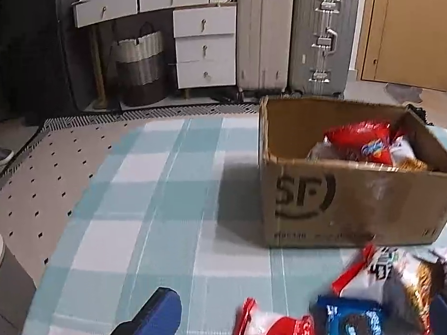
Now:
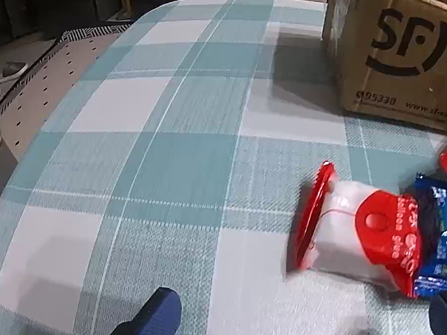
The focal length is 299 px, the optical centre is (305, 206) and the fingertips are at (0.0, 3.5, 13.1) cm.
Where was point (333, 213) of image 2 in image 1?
out of view
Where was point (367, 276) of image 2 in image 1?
out of view
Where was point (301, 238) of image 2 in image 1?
out of view
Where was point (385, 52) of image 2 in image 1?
[287, 206]
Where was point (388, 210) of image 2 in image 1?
[288, 331]
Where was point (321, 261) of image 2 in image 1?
out of view
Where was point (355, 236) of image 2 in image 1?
out of view
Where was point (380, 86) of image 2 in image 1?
[291, 227]
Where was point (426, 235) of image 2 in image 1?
out of view
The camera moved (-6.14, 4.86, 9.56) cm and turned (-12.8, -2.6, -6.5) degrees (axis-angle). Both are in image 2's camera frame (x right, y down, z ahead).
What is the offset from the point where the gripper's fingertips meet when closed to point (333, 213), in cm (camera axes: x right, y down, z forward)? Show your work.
Same point in image 1: out of view, so can't triangulate
Depth by eye ≈ 16.4 cm
Right of the camera = (x − centre x) × depth / focal length = (333 − 305) × 16.4 / 299 = 1.5 cm
Down from the camera = (y − centre y) × depth / focal length = (213 − 206) × 16.4 / 299 = 0.4 cm
From the fingertips = (right, down, depth) − fingertips = (1.5, 0.4, 16.4) − (0.0, 3.5, 13.1) = (1.5, -3.1, 3.3) cm
Would the fingertips close on that exact spot? no
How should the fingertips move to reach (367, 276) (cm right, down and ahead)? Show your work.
Same point in image 1: out of view, so can't triangulate
Depth by eye ≈ 16.4 cm
Right of the camera ≈ 3.5 cm
Down from the camera ≈ 4.0 cm
From the fingertips = (right, down, depth) − fingertips = (3.5, 4.0, 16.4) − (0.0, 3.5, 13.1) = (3.5, 0.5, 3.3) cm
Would the fingertips close on that exact spot? no
